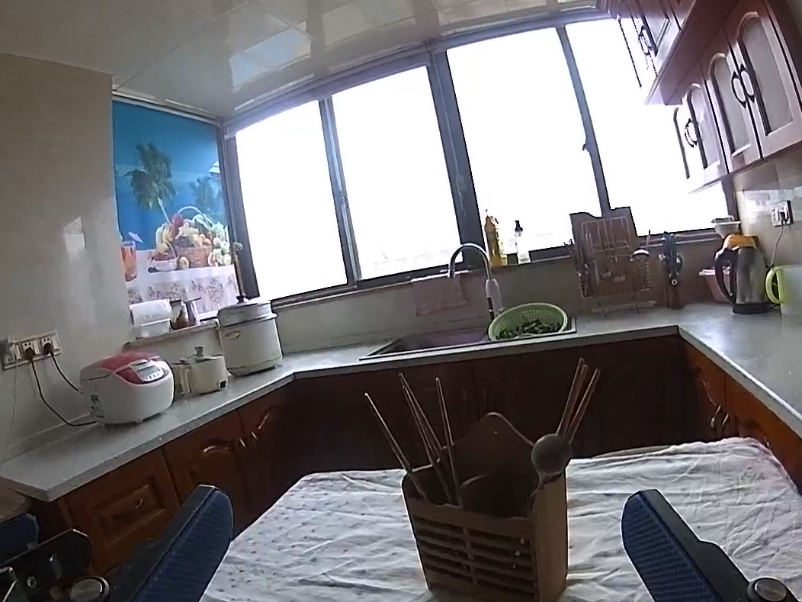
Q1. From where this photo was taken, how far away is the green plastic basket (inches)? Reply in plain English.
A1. 69.3 inches.

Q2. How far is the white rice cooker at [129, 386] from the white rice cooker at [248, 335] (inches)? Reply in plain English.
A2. Looks like 27.2 inches.

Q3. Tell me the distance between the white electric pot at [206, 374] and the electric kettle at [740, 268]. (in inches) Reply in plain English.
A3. Close to 75.6 inches.

